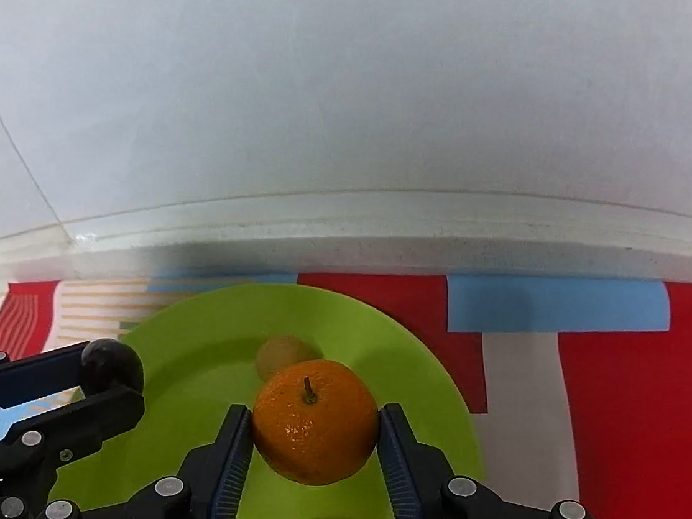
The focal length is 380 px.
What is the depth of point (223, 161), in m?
0.192
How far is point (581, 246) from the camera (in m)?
0.175
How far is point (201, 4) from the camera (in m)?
0.122
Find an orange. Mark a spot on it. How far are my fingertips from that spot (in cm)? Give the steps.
Where the fingertips would meet: pixel (317, 416), depth ≈ 12.9 cm
Orange: pixel (316, 429), depth ≈ 10.3 cm
Ahead = object depth − fingertip depth = 10.3 − 12.9 = -2.6 cm
Right of the fingertips ≈ -0.1 cm
Down from the fingertips ≈ -0.3 cm
Total distance = √(ahead² + right² + down²) = √((-2.6)² + (-0.1)² + (-0.3)²) = 2.6 cm
